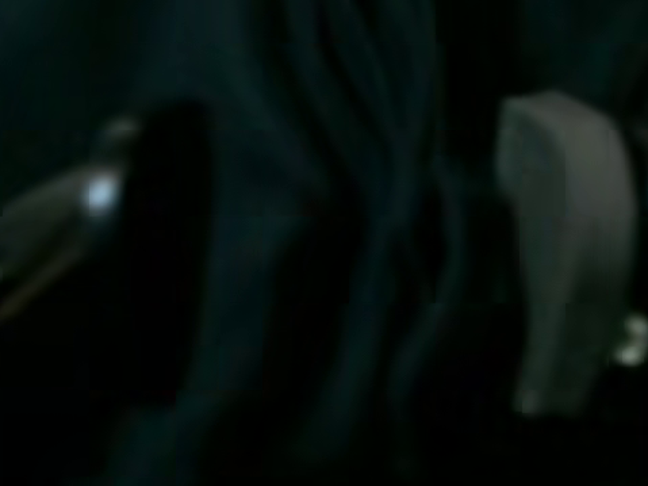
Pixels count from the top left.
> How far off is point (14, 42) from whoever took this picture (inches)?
The depth is 6.5 inches.
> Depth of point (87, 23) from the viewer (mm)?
I'd estimate 167 millimeters.
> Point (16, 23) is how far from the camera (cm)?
Point (16, 23) sits about 16.7 centimeters away.
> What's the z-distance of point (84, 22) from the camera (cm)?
16.7 centimeters or so.
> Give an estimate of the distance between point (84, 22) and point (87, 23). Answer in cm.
approx 0.1 centimeters
